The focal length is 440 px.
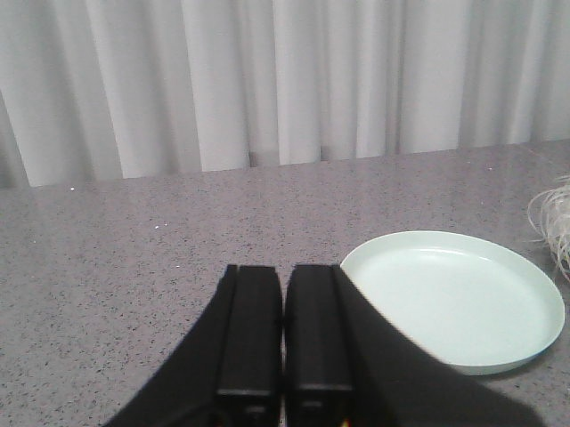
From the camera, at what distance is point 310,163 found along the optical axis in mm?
739

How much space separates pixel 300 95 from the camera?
0.699 metres

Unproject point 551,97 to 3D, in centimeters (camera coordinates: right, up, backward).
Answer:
(45.6, 16.5, -75.5)

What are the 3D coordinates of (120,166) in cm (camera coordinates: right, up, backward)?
(-28.0, 4.6, -74.5)

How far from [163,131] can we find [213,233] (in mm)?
272

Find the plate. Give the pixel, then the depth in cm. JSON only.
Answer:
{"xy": [450, 298], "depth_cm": 39.5}

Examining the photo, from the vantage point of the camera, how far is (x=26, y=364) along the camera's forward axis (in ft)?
1.200

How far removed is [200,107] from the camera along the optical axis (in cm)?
69.7

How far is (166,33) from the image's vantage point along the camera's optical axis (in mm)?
671

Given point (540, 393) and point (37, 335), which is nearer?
point (540, 393)

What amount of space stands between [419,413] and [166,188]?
0.660 metres

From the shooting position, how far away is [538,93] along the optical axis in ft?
2.423

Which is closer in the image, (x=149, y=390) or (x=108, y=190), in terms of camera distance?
(x=149, y=390)

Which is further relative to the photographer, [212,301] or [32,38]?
[32,38]

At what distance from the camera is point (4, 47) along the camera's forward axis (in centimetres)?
64.4

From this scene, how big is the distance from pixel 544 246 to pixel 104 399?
0.439 meters

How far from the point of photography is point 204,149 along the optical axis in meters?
0.729

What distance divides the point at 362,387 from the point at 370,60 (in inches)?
25.90
